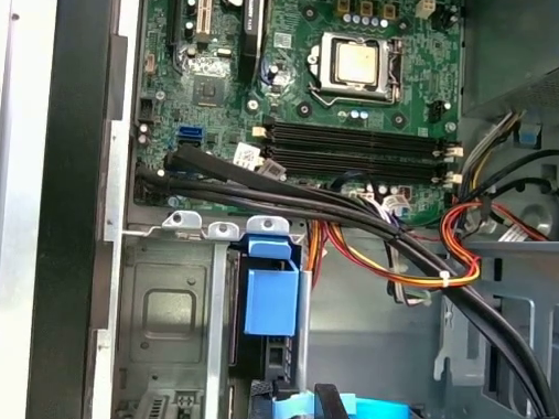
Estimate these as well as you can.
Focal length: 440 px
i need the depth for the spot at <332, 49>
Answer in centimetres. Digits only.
33.4
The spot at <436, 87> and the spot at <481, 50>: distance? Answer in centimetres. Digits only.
4.3
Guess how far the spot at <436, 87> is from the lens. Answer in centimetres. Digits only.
35.2
